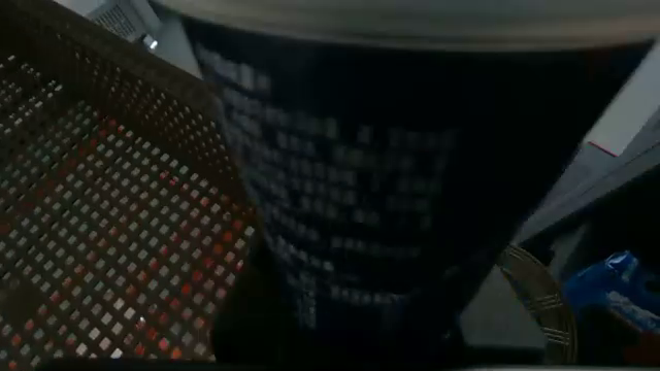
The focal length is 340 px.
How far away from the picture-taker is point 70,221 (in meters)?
0.267

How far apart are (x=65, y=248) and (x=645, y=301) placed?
59.9 cm

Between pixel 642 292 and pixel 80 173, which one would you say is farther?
pixel 642 292

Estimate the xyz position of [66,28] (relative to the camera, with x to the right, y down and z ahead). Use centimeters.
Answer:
(-19.7, -12.1, 25.0)

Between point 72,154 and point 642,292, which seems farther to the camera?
point 642,292

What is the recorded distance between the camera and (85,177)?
0.915ft

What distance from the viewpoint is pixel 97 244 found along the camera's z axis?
25.6 cm

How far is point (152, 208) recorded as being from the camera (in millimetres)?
263

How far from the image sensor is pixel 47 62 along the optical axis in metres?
0.298

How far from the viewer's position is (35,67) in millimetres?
322

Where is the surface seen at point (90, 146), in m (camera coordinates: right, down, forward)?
(-0.208, -0.037, 0.290)

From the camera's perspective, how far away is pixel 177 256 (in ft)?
0.812

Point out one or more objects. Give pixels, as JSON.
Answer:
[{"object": "basket mesh", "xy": [93, 238]}]

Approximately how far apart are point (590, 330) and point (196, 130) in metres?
0.546

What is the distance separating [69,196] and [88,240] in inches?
1.87

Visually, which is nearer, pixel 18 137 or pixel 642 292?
pixel 18 137

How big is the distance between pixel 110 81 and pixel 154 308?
0.570 ft

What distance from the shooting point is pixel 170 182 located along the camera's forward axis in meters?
0.270
